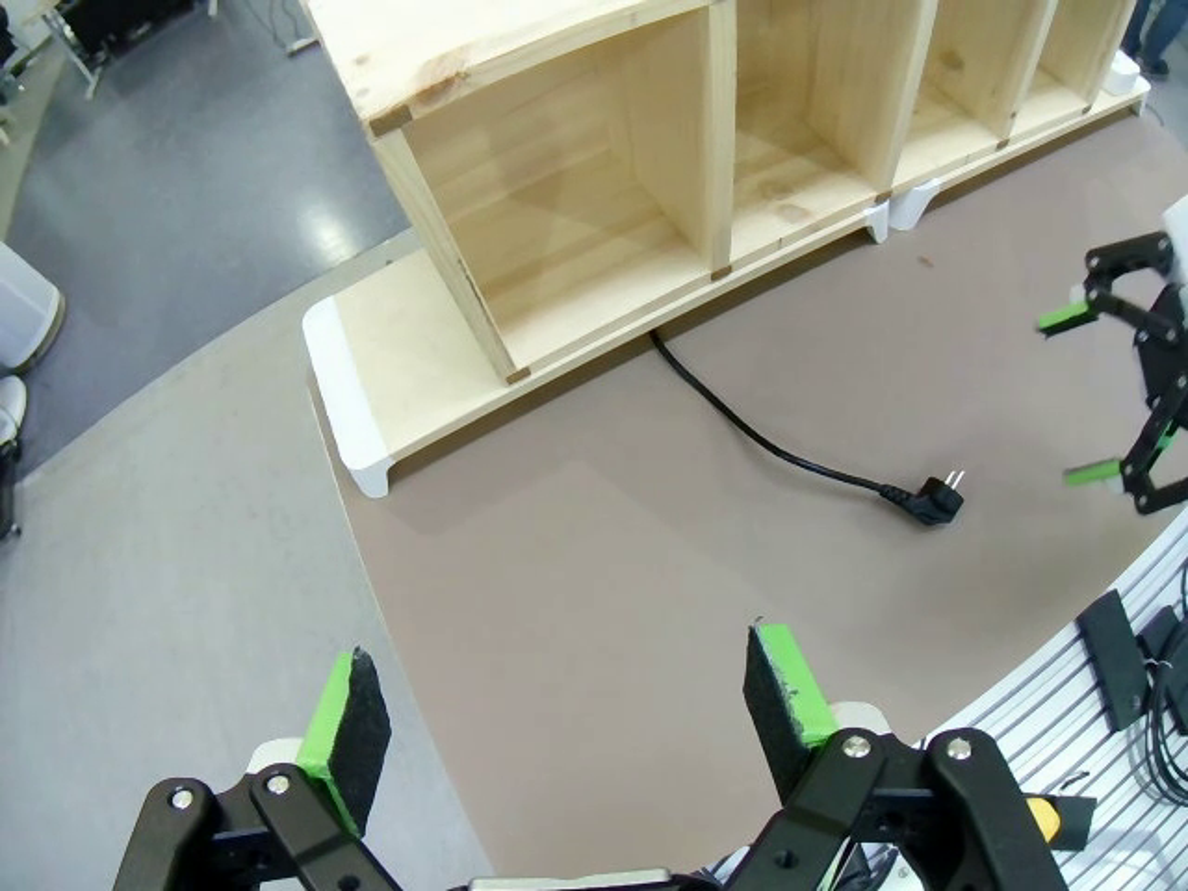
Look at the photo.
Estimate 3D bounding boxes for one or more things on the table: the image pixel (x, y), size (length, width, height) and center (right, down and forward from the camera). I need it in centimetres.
- black power plug cable: [938, 500], [27.3, 5.6, 3.6], [17.2, 0.5, 52.7] cm

